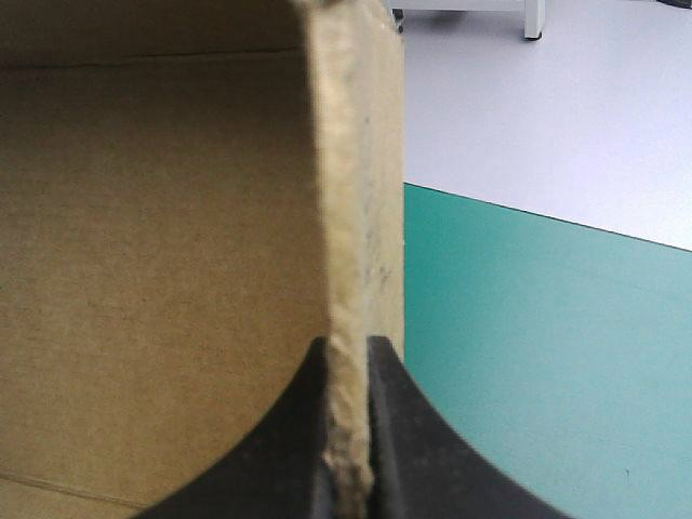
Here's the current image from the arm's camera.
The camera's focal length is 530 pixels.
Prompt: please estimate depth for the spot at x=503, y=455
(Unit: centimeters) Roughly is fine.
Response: It's 44 centimeters away.

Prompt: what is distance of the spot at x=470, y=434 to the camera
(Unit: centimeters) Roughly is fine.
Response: 45 centimeters or so.

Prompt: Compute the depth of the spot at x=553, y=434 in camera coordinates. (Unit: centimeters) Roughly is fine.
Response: Its depth is about 44 centimeters.

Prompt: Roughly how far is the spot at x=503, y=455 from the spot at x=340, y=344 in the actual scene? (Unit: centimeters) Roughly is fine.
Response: About 40 centimeters.

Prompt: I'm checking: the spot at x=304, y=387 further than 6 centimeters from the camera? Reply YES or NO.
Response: YES

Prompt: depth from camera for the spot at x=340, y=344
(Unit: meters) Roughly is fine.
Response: Close to 0.10 meters.

